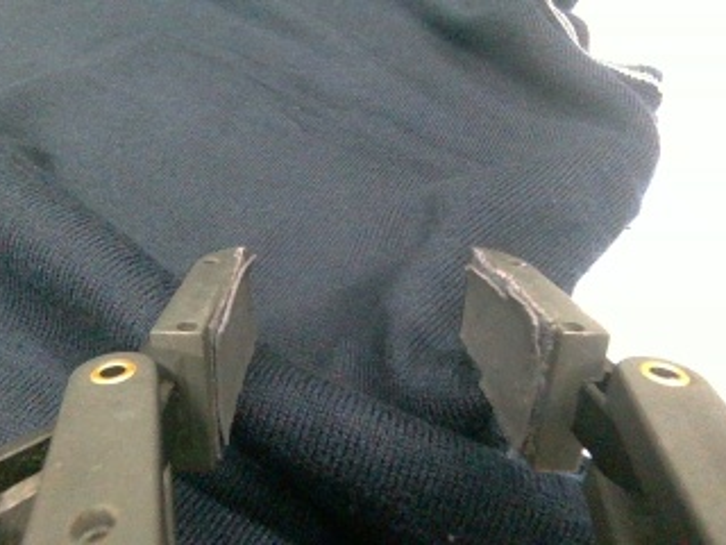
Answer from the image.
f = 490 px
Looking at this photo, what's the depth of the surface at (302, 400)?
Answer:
about 94 mm
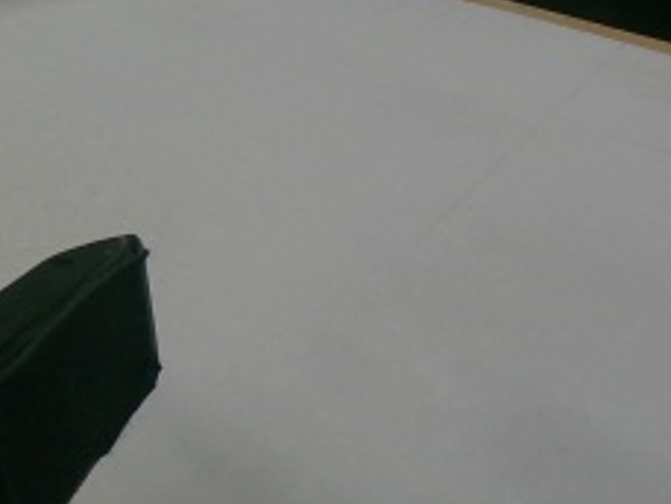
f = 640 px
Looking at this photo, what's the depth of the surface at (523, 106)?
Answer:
about 315 mm
